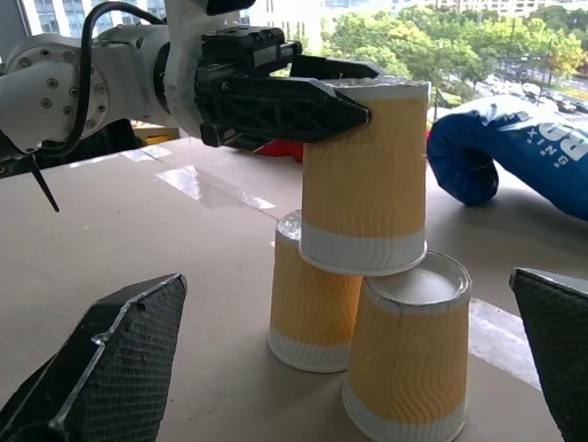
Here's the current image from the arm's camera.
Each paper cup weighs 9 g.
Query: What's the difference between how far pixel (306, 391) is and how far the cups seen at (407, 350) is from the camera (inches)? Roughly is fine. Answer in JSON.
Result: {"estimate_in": 2}
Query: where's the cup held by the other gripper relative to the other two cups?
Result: It's on top of the other two cups, bridging them.
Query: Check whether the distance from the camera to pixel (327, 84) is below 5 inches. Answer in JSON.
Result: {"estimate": false}
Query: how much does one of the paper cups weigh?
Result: Each paper cup weighs 9 g.
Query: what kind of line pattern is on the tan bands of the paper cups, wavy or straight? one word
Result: Wavy
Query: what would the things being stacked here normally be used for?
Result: They're cups, normally used for holding drinks.
